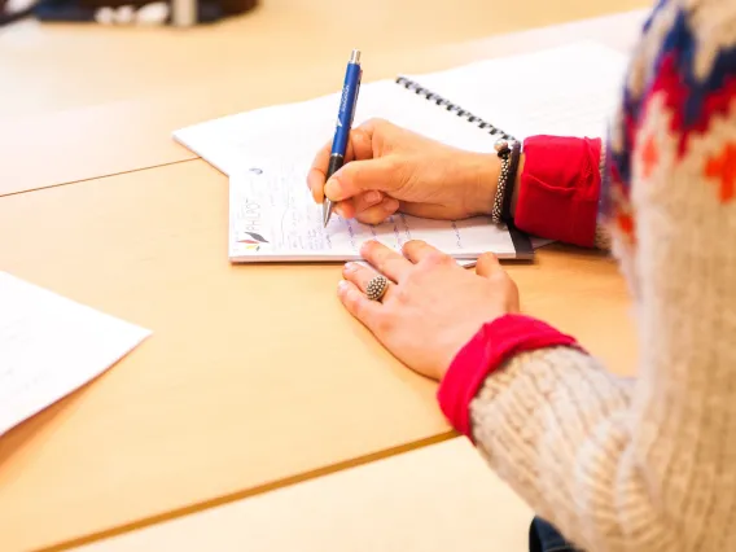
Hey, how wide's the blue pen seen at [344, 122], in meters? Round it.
approximately 0.01 meters
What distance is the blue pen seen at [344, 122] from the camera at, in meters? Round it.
approximately 1.03 meters
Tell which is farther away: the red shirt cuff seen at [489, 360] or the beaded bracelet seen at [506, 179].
the beaded bracelet
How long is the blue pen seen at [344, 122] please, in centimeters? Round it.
approximately 14 centimeters
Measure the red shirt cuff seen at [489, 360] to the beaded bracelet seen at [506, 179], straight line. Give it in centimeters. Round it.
approximately 23 centimeters
